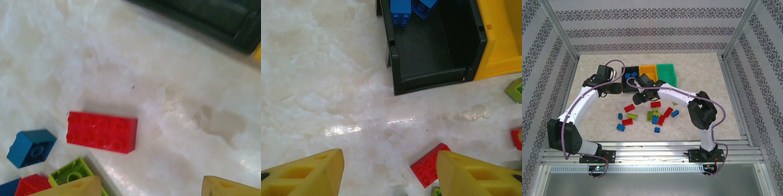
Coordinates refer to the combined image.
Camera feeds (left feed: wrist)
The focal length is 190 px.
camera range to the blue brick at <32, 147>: 18.0 cm
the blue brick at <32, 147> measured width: 3.8 cm
